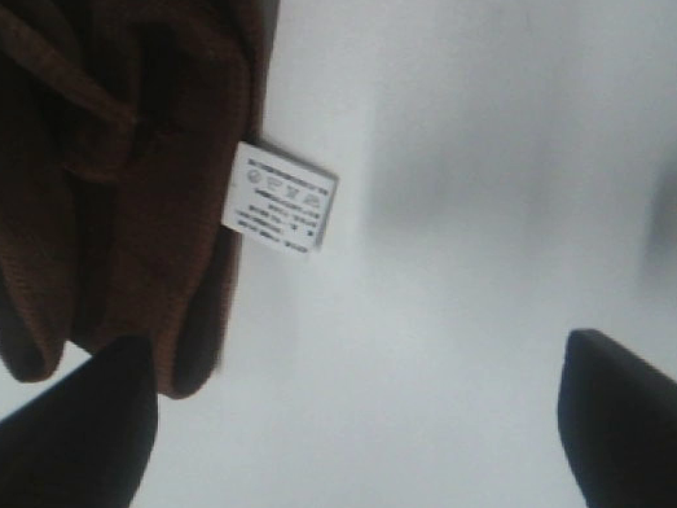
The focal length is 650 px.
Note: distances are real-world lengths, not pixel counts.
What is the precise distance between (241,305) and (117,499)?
88 mm

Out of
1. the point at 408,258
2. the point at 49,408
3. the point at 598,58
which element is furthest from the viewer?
the point at 408,258

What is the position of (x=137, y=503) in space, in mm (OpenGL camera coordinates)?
(-71, -88, -240)

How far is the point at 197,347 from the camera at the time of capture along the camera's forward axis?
0.20m

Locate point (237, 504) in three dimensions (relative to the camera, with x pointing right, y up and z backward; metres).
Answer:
(-0.033, -0.082, -0.221)

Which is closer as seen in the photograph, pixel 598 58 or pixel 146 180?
pixel 598 58

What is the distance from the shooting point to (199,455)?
0.22 metres

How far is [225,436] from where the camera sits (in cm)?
21.3

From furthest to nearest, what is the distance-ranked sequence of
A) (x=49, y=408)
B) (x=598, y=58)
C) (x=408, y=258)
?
(x=408, y=258) > (x=598, y=58) > (x=49, y=408)

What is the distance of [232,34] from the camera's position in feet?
0.51

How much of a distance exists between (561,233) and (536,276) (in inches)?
0.48

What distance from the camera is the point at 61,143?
0.18 meters

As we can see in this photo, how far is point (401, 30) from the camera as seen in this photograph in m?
0.15

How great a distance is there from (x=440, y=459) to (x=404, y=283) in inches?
2.05

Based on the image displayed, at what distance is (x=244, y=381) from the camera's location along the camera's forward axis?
0.664 feet

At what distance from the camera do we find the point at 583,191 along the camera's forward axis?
0.14 meters

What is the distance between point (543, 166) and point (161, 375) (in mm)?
125

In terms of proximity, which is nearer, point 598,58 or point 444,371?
point 598,58

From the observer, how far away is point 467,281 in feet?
0.53

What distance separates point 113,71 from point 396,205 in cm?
7.9

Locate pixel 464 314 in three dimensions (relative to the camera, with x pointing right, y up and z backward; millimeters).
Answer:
(32, -15, -165)

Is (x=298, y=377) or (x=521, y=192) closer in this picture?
(x=521, y=192)

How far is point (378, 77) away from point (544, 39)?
3.8cm
